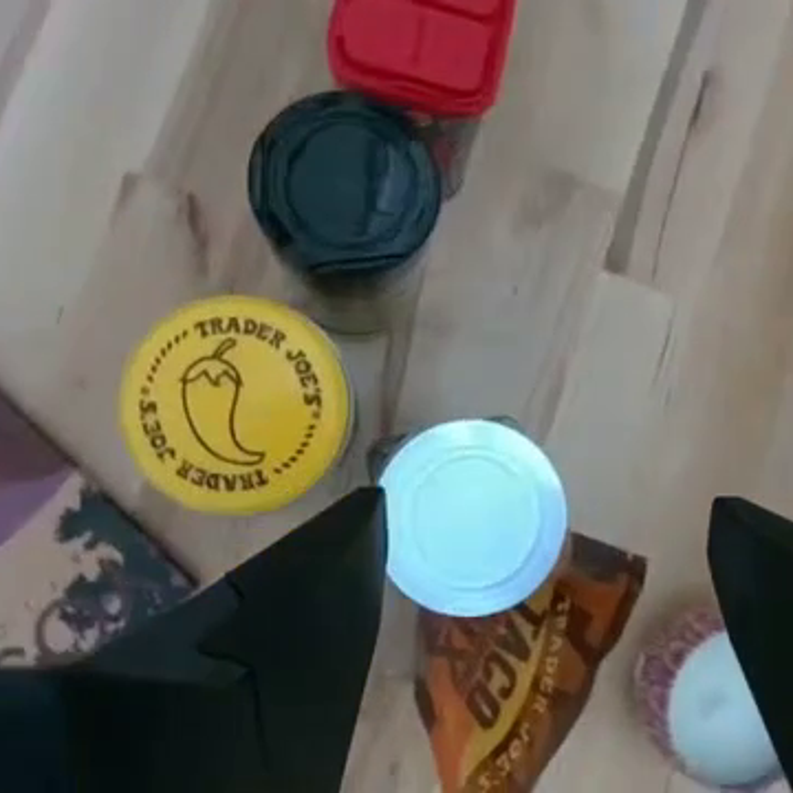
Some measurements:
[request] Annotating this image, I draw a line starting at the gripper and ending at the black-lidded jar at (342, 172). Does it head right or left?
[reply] Left
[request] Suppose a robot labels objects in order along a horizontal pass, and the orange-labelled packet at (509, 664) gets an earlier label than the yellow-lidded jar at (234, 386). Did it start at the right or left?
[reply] Right
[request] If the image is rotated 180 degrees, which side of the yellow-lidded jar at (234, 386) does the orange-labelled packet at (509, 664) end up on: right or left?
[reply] Left
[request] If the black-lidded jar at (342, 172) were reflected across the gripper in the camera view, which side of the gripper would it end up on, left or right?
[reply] Right
